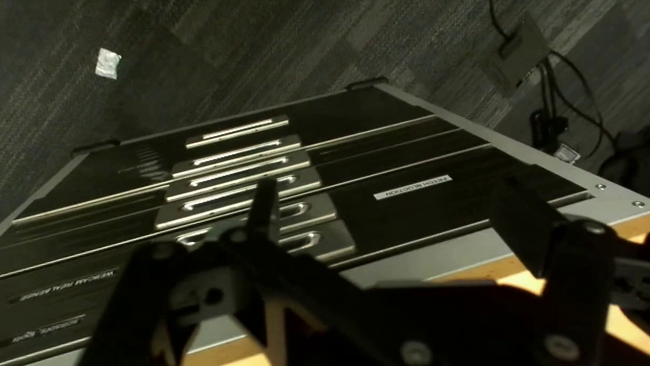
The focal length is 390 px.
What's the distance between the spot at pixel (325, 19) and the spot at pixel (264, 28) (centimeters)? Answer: 18.5 cm
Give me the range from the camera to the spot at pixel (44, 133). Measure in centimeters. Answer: 111.9 cm
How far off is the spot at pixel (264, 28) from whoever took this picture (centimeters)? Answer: 114.4 cm
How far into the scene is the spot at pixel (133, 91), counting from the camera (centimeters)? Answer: 112.5 cm
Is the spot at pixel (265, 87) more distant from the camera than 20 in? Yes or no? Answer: yes
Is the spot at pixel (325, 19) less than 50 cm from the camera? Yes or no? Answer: no
